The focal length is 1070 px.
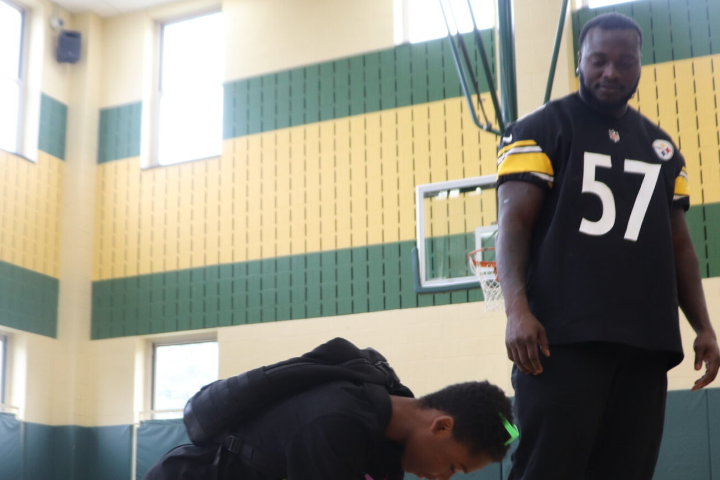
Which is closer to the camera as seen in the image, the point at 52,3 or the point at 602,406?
the point at 602,406

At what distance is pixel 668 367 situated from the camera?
9.65ft

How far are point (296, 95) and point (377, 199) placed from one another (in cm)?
147

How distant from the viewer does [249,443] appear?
223 cm

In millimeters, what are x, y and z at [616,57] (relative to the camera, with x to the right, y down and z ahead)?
(682, -482, 2922)

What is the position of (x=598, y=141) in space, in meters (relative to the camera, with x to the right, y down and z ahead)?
(0.64, -0.26, 2.92)

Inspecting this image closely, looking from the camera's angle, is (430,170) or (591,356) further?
(430,170)

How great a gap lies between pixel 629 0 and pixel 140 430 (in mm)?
6195

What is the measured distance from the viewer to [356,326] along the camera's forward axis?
32.9ft

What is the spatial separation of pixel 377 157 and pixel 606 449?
25.0 feet

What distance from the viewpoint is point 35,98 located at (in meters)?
11.3

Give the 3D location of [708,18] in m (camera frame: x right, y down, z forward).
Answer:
(2.97, -1.88, 9.40)

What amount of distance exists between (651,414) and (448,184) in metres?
6.39

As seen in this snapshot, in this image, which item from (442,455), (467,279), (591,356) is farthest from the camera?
(467,279)

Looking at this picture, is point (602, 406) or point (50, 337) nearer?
point (602, 406)

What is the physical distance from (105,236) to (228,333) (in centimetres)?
195

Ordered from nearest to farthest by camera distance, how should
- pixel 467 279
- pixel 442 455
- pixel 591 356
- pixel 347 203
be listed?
pixel 442 455 < pixel 591 356 < pixel 467 279 < pixel 347 203

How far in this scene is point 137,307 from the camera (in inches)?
437

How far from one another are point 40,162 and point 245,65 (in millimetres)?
2374

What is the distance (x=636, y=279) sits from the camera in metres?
2.79

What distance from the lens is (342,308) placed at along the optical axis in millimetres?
10097

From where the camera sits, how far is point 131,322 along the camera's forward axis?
11082mm

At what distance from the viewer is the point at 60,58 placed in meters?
11.6
